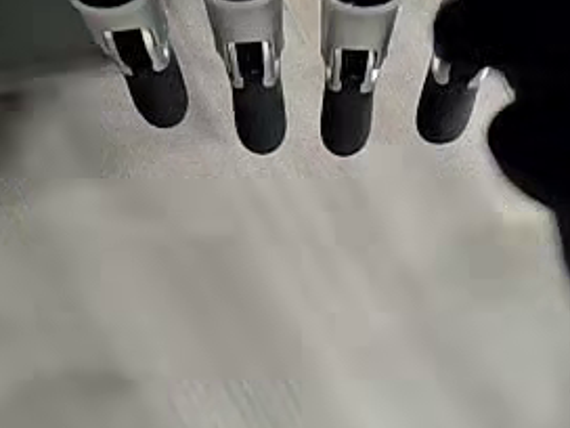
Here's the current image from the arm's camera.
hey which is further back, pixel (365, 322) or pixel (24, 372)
Pixel (365, 322).
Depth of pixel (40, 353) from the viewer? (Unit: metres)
Approximately 0.617 m.
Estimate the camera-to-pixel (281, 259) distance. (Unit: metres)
Approximately 0.798 m.
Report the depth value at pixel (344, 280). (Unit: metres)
Approximately 0.836 m.
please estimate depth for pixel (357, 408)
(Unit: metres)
Approximately 0.775 m.
